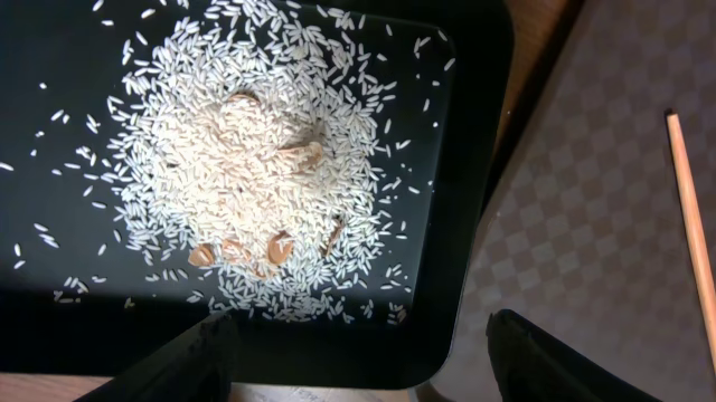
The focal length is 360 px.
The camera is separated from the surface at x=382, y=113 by 18.3 cm.
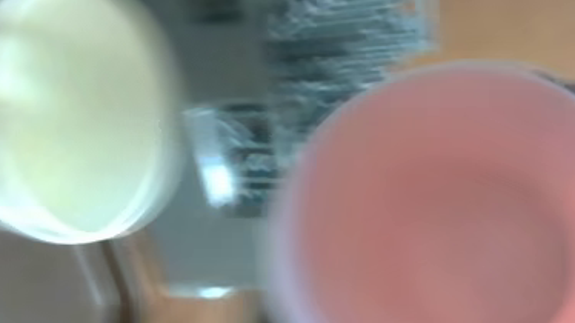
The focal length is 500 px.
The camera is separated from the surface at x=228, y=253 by 27.4 cm.
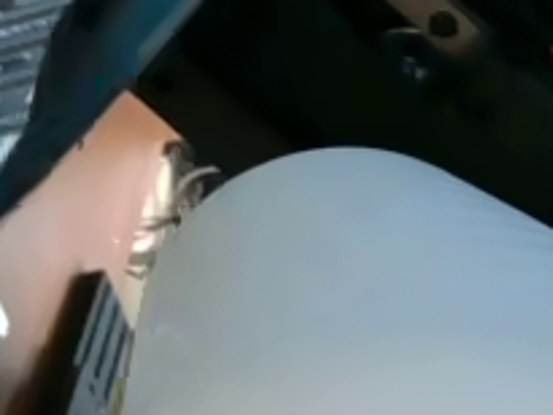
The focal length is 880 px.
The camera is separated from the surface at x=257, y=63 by 18.1 cm.
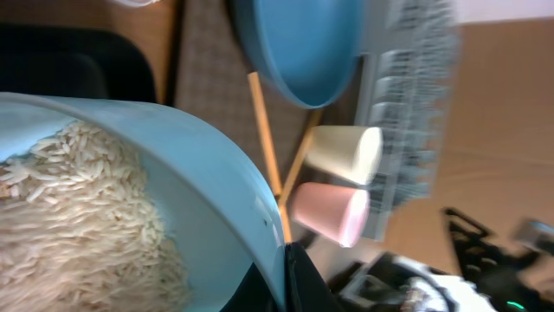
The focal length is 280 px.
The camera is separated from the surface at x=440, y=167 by 93.6 cm.
